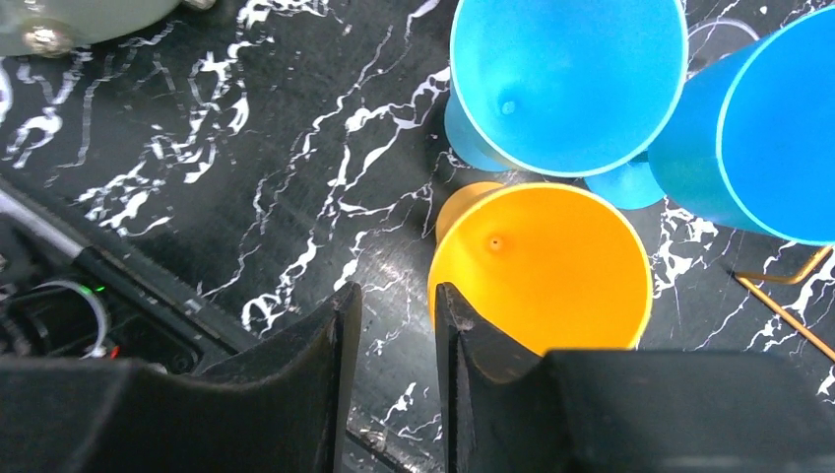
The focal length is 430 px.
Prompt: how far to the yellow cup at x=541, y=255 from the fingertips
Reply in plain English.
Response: The distance separating the yellow cup at x=541, y=255 from the fingertips is 11.1 cm.

